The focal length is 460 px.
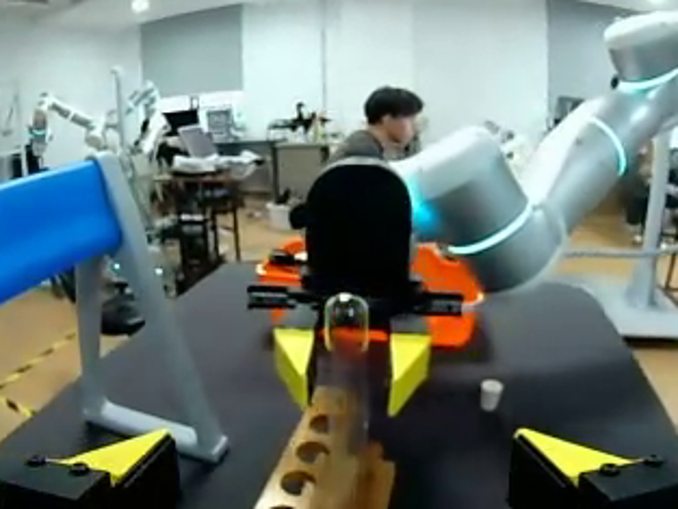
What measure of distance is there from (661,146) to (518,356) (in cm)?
220.5

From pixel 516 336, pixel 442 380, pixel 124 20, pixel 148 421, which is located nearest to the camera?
pixel 148 421

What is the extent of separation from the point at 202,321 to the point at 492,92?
5.044 m

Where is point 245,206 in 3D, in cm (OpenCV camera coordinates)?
(-103.1, -53.1, 502.9)

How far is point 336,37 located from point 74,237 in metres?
5.519

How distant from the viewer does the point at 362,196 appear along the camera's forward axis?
0.290 meters

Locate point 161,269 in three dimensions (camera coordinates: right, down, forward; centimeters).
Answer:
(-105.4, 8.6, 259.5)

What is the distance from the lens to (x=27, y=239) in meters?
0.240

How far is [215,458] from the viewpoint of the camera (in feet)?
1.226

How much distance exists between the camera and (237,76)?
5.555m

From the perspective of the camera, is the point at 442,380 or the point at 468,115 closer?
the point at 442,380

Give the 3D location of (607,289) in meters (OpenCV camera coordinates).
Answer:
(1.572, 0.193, 2.368)

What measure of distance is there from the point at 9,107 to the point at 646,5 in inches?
279.47

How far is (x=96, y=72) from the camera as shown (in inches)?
198.16

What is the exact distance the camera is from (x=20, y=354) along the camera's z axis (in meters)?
1.944

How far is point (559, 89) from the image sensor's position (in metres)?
4.689

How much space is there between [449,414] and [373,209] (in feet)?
0.851

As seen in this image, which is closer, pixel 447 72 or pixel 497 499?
pixel 497 499

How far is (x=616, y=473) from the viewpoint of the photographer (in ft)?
0.224

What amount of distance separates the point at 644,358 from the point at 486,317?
177.4 centimetres

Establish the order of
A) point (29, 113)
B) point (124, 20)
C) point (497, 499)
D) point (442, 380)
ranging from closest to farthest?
point (497, 499) → point (442, 380) → point (29, 113) → point (124, 20)

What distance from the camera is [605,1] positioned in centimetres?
403.3

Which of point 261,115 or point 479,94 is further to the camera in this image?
point 261,115
